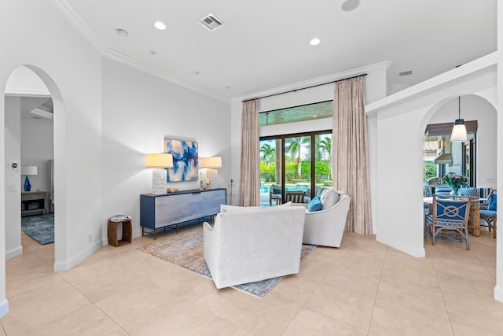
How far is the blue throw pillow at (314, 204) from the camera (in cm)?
392.6
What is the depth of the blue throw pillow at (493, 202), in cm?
445.1
